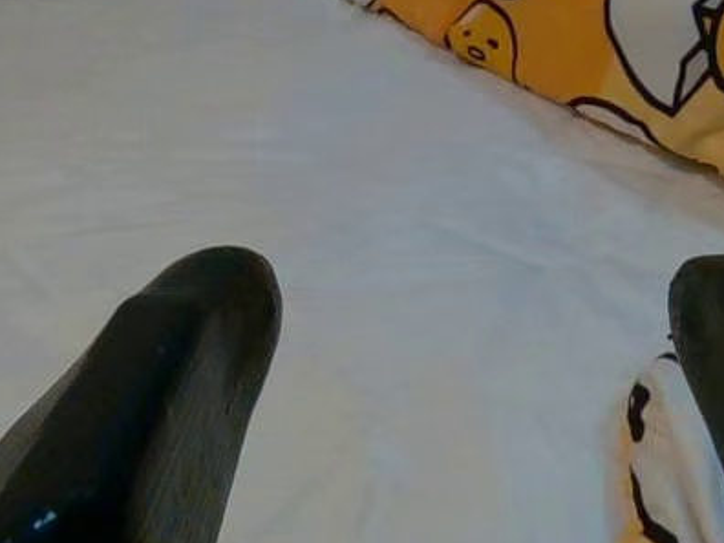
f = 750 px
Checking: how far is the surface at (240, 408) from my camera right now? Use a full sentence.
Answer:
From the lens, the surface at (240, 408) is about 97 mm away.
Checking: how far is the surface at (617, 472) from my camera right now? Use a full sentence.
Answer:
From the lens, the surface at (617, 472) is about 279 mm away.
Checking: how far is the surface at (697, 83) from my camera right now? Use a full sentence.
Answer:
From the lens, the surface at (697, 83) is about 406 mm away.
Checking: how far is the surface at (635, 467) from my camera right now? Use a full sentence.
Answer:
From the lens, the surface at (635, 467) is about 266 mm away.
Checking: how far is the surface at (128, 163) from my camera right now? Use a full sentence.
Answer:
From the lens, the surface at (128, 163) is about 560 mm away.
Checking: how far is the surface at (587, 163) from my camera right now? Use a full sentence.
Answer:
From the lens, the surface at (587, 163) is about 464 mm away.
